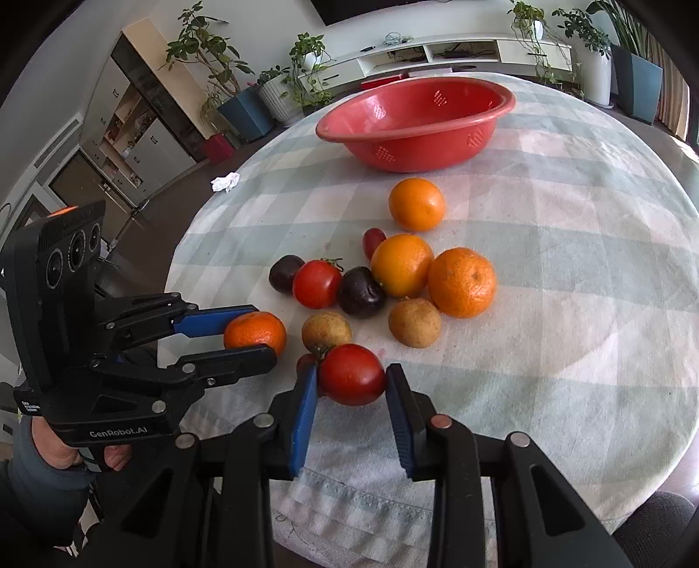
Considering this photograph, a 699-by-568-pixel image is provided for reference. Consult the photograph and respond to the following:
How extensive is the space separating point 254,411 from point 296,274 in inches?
3.72

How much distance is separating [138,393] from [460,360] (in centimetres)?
16.5

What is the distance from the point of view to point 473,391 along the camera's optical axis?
0.117 m

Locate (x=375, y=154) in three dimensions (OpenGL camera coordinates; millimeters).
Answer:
(21, 121, -193)

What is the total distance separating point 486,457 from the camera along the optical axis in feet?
0.218

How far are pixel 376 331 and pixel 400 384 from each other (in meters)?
0.057

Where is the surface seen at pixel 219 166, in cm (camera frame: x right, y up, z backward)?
(-134.9, 141.9, -227.0)

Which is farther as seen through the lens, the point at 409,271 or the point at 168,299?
the point at 168,299

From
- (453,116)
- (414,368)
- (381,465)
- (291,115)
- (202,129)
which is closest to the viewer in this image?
(381,465)

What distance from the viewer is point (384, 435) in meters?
0.122

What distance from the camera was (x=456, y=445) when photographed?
0.220 ft

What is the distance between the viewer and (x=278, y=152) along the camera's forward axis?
1.239ft

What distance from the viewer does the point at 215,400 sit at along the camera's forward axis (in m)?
0.173

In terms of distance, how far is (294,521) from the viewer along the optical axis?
0.353 ft

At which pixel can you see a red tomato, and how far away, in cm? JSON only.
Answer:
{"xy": [351, 373], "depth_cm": 11.2}

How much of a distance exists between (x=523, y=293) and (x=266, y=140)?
2.575m

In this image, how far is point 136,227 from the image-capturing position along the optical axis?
295.3 centimetres

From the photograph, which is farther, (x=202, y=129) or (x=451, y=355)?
(x=202, y=129)
